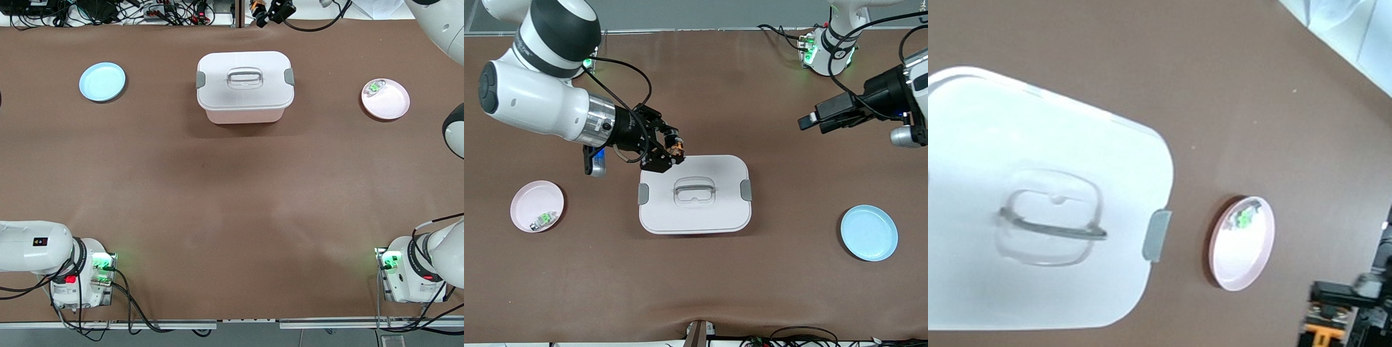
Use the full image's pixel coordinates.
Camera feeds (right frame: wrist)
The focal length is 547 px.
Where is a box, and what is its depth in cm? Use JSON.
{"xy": [960, 270], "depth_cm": 50.0}
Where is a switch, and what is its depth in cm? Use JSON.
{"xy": [1322, 336], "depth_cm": 34.9}
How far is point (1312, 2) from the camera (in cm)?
102.6
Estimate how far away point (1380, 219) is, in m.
1.49
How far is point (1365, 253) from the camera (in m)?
1.48
